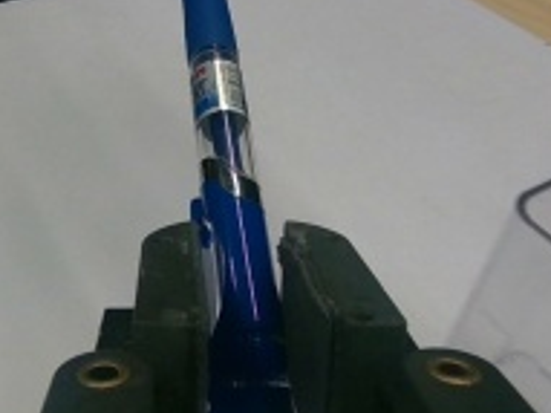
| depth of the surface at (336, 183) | 29.2 centimeters |
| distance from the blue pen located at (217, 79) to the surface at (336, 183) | 17.8 centimeters |
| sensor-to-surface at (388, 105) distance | 33.8 centimeters |
